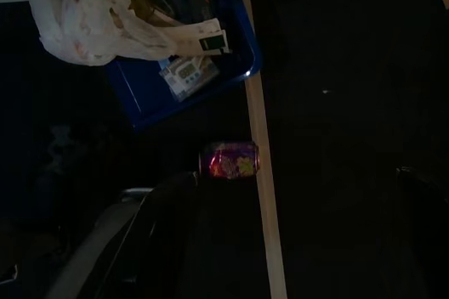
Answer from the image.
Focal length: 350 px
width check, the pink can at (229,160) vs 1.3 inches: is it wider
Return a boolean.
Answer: true
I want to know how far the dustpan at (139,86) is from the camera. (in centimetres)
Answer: 53.2 centimetres
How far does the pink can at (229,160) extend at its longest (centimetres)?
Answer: 9.3 centimetres
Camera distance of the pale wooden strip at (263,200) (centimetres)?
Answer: 57.8 centimetres
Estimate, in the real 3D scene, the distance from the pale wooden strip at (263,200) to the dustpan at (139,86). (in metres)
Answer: 0.270 metres
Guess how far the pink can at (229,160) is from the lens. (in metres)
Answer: 0.523 metres
